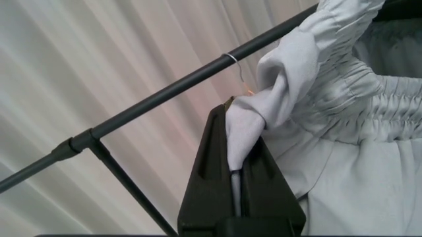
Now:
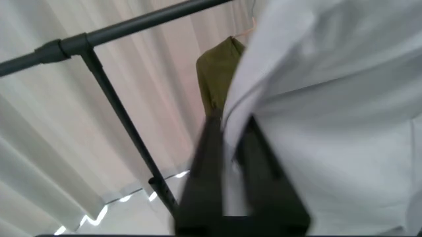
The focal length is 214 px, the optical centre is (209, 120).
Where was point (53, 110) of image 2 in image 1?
[95, 172]
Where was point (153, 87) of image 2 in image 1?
[180, 137]
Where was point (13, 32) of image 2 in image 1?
[58, 112]
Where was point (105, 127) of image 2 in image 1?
[141, 181]
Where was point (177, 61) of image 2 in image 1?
[199, 109]
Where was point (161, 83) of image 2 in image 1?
[187, 132]
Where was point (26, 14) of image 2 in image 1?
[66, 95]
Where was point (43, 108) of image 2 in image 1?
[86, 171]
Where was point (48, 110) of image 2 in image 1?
[90, 172]
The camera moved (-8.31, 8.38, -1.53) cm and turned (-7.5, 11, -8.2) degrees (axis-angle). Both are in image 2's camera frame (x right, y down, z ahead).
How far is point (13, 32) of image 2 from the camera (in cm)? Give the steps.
In image 1: (58, 112)
Lens distortion: too large to triangulate
Depth ≈ 84.0 cm
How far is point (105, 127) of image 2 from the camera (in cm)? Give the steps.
In image 1: (141, 181)
Lens distortion: small
Corrected for the turn = (141, 181) rotated by (7.5, -11, 8.2) degrees = (88, 142)
Parallax in x = 88 − 105 = -17 px
Pixels from centre = 88 − 209 = -121 px
Depth = (focal length × move right − pixels from centre × move ahead) / parallax = (214 × (-8.31) − (-121) × (-1.53)) / (-17) = (-1778.34 − 185.13) / (-17) = -1963.47 / (-17) = 115.5 cm
